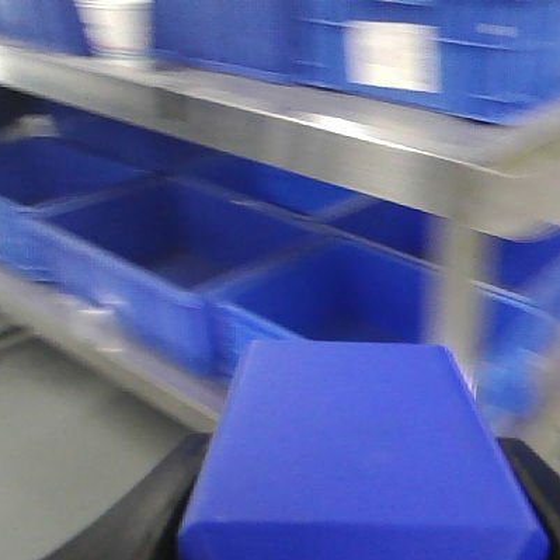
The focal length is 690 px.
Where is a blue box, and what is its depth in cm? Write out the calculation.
Position in the image: (362, 534)
Edges: (188, 508), (531, 508)
Apparent size = 531 - 188 = 343 px
Actual size ≈ 4.4 cm
Depth = focal length × actual size / apparent size = 690 × 4.4 / 343 = 8.9 cm
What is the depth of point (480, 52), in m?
0.75
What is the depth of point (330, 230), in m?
1.31
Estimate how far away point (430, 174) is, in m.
0.66
